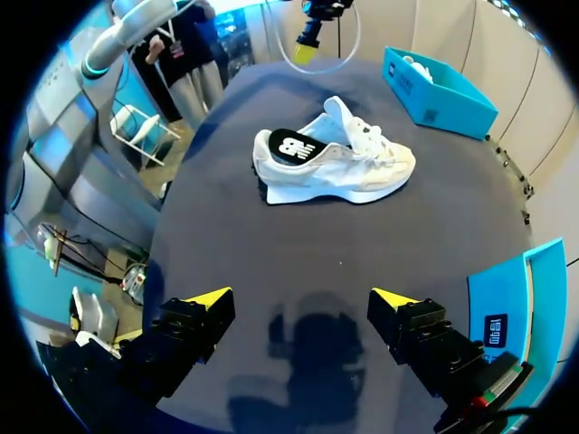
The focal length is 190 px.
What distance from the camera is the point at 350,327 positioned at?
0.793ft

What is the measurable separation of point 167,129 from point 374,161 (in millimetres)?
2455

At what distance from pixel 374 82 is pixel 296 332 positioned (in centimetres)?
77.6

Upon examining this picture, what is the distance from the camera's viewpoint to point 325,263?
0.286 meters

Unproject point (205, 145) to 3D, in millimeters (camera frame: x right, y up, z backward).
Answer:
(-263, 210, -439)

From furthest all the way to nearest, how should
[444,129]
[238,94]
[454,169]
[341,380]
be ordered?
[238,94], [444,129], [454,169], [341,380]

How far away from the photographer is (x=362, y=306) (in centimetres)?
25.3

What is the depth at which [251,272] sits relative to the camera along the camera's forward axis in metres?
0.290

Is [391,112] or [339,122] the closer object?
[339,122]

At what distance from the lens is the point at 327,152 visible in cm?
24.3

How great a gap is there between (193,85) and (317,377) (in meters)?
1.558

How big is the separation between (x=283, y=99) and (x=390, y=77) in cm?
40.1

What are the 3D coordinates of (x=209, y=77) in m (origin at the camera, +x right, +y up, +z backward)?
(-0.644, 1.003, -0.911)

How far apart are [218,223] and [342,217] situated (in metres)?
0.226

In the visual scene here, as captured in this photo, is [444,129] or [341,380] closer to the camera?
[341,380]

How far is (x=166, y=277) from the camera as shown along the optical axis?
0.295 meters

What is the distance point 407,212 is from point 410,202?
2.5cm

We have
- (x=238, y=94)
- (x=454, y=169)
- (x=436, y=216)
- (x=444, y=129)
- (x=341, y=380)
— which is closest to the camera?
(x=341, y=380)

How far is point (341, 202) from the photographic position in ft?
1.074

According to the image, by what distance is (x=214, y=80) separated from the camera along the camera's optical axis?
0.964 metres

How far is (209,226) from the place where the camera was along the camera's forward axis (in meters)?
0.332

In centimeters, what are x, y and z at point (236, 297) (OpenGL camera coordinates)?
(-10.6, -11.9, -27.5)

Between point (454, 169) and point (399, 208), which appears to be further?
point (454, 169)
